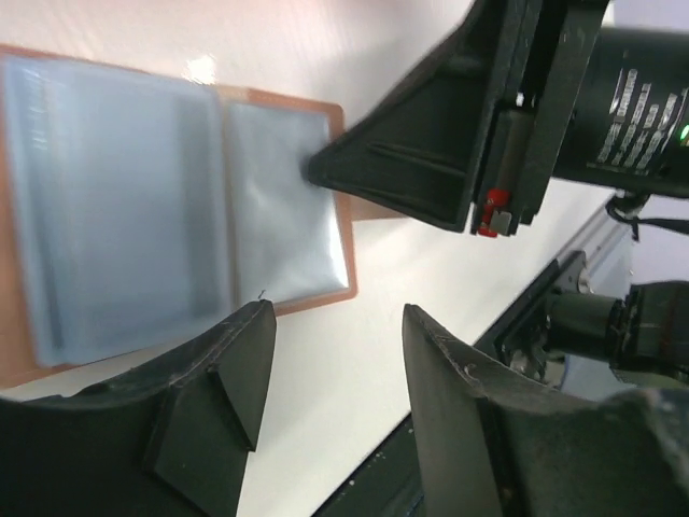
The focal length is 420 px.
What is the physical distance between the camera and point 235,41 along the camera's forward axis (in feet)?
0.60

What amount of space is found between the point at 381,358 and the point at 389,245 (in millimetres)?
71

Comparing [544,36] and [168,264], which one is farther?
[168,264]

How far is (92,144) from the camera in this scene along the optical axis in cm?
15.0

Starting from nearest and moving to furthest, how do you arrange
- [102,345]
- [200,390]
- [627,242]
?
[200,390] → [102,345] → [627,242]

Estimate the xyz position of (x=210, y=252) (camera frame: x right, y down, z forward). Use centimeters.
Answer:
(-5.8, -0.3, 18.3)

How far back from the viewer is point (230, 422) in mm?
100

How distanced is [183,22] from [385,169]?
0.10 meters

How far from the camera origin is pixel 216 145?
0.18 meters

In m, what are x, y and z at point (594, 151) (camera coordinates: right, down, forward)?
(0.086, -0.038, 0.145)

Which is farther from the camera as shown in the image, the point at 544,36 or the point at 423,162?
the point at 423,162

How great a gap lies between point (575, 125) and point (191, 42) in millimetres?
149

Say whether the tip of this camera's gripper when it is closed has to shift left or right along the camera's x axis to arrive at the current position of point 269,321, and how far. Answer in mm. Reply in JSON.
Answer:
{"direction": "left", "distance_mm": 21}

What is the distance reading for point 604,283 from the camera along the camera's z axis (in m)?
0.54

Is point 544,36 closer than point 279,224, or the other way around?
point 544,36

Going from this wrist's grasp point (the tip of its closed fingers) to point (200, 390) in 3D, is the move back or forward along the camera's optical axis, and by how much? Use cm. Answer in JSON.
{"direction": "back", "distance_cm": 6.9}

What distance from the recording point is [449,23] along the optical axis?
281 mm

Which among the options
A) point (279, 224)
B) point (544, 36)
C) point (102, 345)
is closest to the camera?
point (544, 36)

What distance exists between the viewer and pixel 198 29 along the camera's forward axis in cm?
17.1

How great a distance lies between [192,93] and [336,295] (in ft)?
0.40

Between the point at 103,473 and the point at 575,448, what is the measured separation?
0.06 meters

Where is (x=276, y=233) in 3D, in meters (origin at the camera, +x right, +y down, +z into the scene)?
(-0.033, -0.013, 0.204)

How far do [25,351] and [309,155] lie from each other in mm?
142

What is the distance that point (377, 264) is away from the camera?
0.25 m

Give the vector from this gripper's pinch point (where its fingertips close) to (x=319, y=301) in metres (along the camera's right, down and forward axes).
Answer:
(-0.009, 0.005, 0.075)

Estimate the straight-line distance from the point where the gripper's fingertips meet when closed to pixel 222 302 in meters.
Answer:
0.06

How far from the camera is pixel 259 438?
20.9 centimetres
